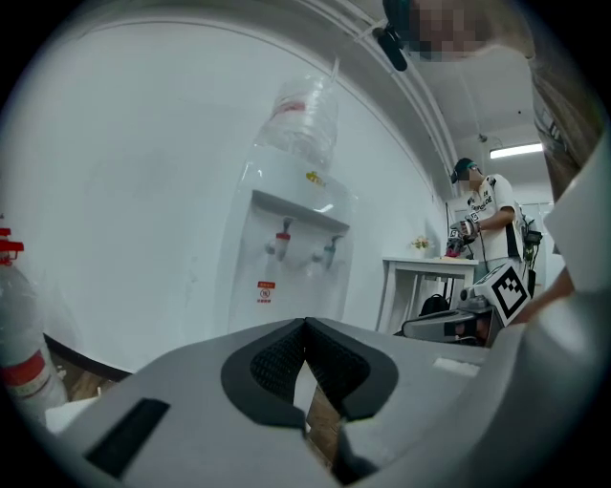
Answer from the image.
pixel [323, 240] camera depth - 35.1 cm
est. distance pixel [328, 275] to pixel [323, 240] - 9.0 cm
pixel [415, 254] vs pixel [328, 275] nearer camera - Pixel [328, 275]
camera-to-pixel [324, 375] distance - 7.2 cm
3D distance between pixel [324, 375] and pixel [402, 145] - 230.1 cm
